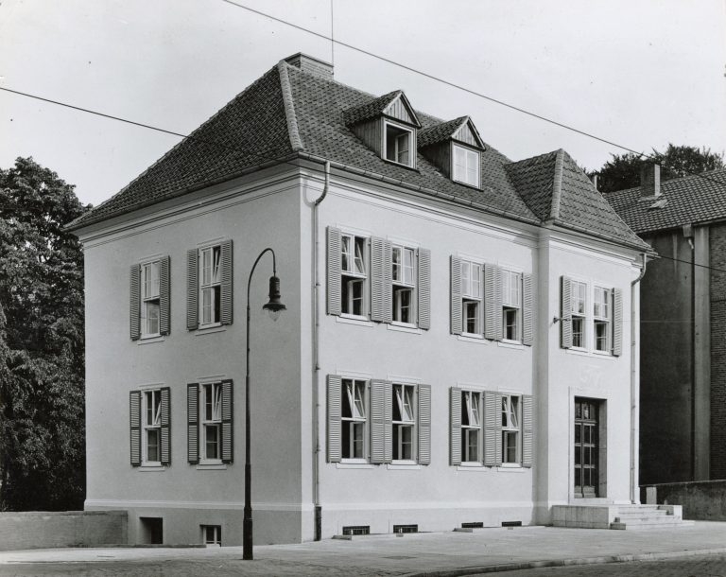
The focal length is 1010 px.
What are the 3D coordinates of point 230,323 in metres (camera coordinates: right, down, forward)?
(-3.05, 0.79, 23.19)

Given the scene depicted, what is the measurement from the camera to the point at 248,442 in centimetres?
1773

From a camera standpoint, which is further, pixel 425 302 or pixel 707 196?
pixel 707 196

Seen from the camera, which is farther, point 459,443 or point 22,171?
point 22,171

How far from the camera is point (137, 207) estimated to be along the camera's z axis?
84.4 ft

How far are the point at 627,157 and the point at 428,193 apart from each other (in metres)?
30.6

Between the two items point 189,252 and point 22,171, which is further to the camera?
point 22,171

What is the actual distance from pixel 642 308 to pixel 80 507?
22.6 m

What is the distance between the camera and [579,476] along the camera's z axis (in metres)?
28.6

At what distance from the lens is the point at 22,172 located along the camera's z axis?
39344 millimetres

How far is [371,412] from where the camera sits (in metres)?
22.8

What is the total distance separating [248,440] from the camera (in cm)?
1770

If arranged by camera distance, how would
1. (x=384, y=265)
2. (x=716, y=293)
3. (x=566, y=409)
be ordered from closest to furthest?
1. (x=384, y=265)
2. (x=566, y=409)
3. (x=716, y=293)

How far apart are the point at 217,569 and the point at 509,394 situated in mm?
13093

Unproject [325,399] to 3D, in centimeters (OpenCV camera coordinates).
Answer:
(-81, 240, 2186)

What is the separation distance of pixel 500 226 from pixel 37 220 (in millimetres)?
20581

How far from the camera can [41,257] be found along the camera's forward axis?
39188 millimetres

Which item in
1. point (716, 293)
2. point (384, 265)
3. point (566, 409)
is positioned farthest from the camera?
point (716, 293)

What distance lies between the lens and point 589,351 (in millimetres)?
28891

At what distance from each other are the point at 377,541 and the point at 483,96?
367 inches

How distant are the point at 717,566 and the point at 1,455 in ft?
82.3

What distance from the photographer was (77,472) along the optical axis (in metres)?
36.7

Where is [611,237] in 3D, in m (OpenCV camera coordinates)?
(7.26, -1.48, 29.55)
